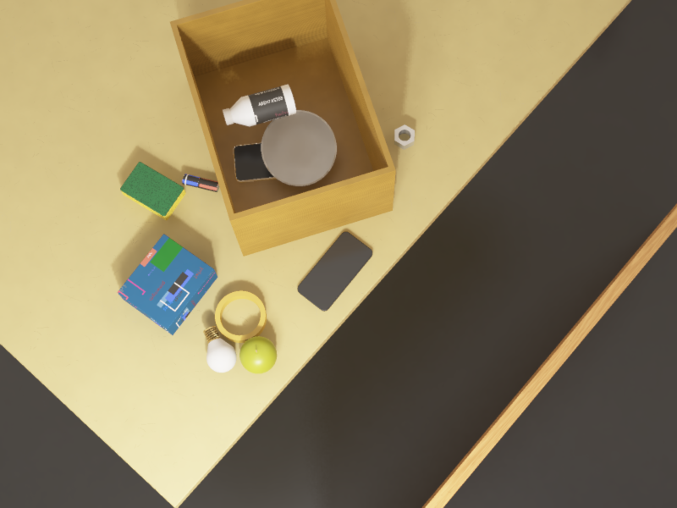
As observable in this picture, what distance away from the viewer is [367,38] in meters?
2.21

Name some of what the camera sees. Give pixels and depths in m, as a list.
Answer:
- phone (334,271): 2.063 m

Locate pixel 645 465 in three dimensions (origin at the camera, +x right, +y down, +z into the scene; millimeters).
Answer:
(810, 558, 2878)

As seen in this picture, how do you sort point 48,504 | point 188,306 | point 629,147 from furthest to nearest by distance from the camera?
point 629,147 → point 48,504 → point 188,306

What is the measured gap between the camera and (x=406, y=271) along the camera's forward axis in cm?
304.1

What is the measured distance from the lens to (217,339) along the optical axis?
2.00m

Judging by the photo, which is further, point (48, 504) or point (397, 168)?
point (48, 504)

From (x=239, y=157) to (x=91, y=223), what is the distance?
0.31 metres

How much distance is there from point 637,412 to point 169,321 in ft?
4.84

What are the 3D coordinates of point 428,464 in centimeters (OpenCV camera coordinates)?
(23.9, 55.8, 289.1)

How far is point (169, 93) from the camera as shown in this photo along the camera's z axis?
7.160ft

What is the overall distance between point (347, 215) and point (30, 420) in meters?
1.35

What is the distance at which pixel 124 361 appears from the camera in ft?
6.67

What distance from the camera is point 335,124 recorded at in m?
2.15

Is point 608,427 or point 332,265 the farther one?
point 608,427

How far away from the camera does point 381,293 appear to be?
302.5 cm

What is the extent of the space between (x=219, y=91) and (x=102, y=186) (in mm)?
298

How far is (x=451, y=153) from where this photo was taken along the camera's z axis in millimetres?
2133
